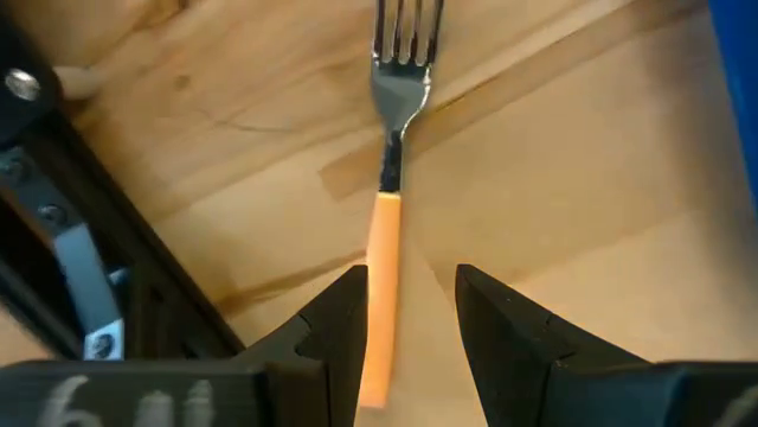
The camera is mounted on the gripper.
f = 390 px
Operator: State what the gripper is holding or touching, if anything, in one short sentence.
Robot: The gripper's jaws are open and do not appear to be holding anything.
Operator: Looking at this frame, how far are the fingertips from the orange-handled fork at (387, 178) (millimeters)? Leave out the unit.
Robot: 62
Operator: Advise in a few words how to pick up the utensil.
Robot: Grip it across the handle, avoiding the tines.
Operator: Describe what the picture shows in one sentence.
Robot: A metal fork with an orange handle lies on a wooden surface near open black gripper jaws, with a black mechanical structure at the left and a blue object at the upper right edge.
